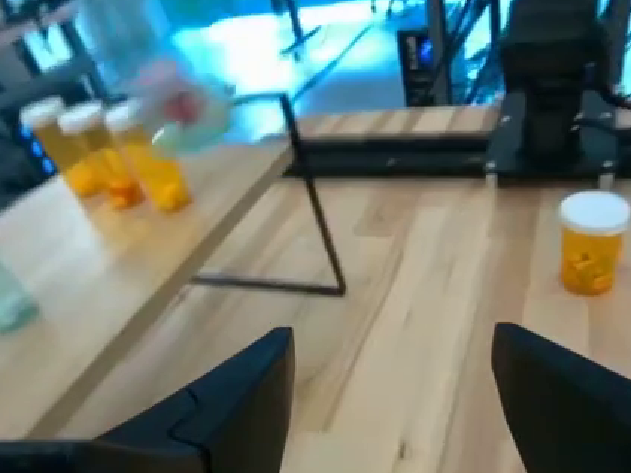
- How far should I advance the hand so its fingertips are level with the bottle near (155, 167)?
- 184 mm
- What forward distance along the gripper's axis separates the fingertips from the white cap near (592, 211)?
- 235 mm
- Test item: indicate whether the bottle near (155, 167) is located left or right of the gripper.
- left
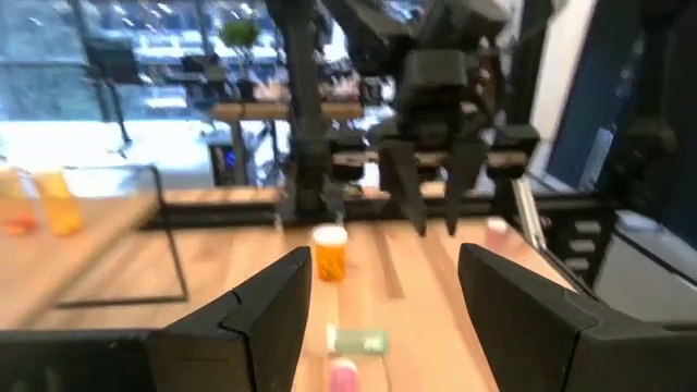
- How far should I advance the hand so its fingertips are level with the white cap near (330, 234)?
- 338 mm
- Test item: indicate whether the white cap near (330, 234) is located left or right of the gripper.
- left
